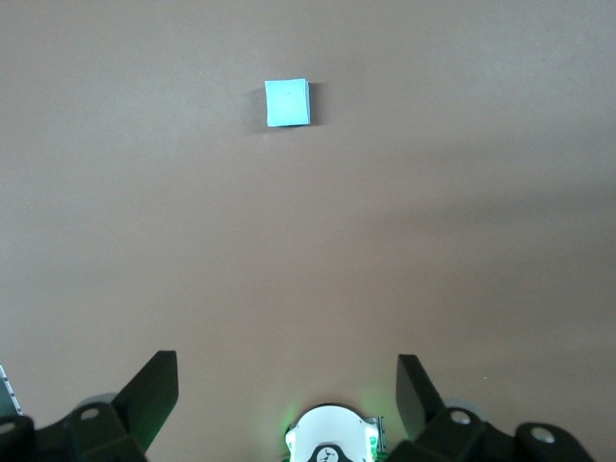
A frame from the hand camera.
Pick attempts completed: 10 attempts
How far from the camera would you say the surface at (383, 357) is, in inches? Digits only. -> 27.6
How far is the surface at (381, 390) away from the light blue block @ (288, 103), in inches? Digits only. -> 21.8
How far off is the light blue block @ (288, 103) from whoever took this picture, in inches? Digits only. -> 20.7
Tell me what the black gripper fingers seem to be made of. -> They look like they are made of black plastic or coated metal.
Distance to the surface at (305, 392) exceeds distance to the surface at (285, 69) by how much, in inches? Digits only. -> 6.6
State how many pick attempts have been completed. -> 10 pick attempts have been completed.
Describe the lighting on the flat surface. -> The lighting is soft and fairly dim, with faint shadows across the surface.
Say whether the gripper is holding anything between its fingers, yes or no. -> No, it isn't gripping anything.
